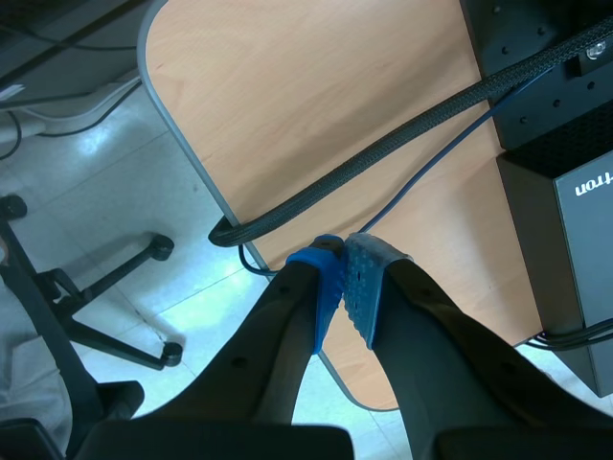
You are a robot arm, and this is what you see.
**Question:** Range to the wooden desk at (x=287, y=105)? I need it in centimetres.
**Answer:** 29.9

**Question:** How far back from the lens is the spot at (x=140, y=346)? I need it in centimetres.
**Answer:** 124.8

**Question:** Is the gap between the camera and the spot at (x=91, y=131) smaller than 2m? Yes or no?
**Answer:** yes

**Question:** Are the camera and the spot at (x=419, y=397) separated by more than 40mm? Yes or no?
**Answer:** yes

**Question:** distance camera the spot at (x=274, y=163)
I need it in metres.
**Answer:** 0.315

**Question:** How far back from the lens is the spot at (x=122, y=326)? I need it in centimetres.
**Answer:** 121.0

